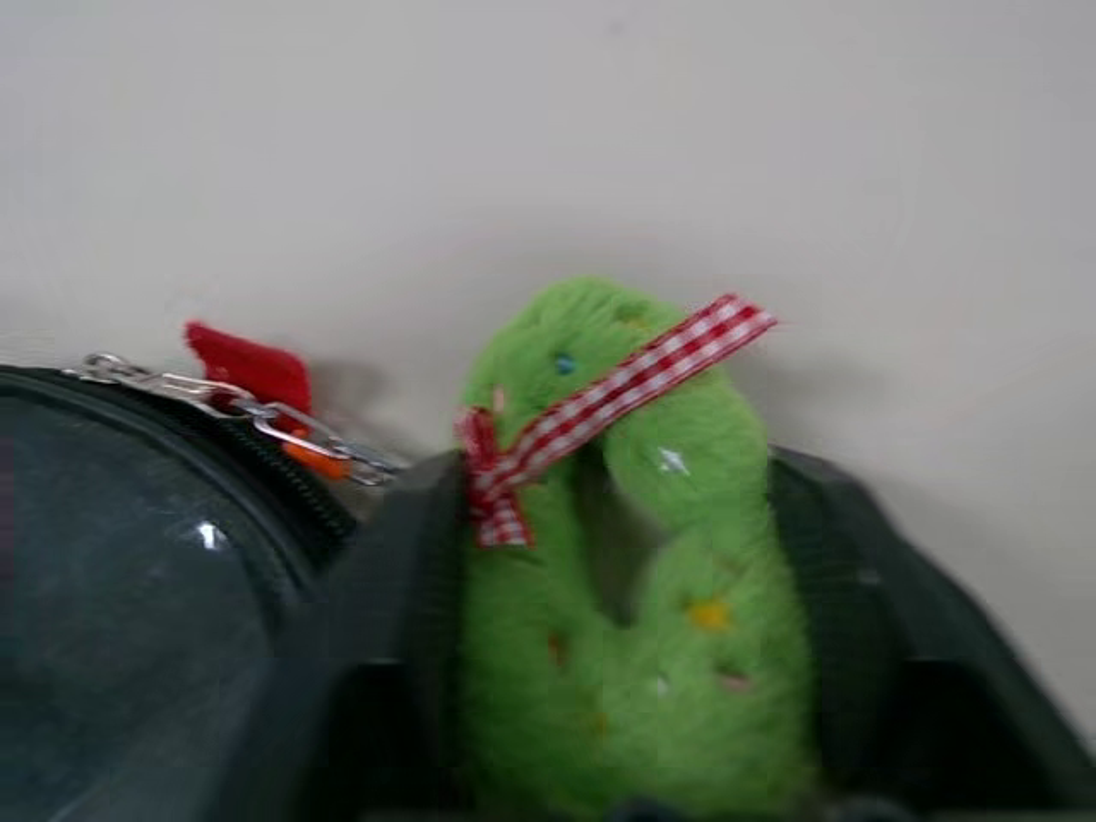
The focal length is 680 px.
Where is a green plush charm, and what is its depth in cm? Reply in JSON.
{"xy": [675, 706], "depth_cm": 7.7}
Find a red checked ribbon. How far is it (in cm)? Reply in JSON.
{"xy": [728, 324], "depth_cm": 9.2}
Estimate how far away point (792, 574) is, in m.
0.083
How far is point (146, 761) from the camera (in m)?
0.093
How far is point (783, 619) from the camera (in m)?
0.079
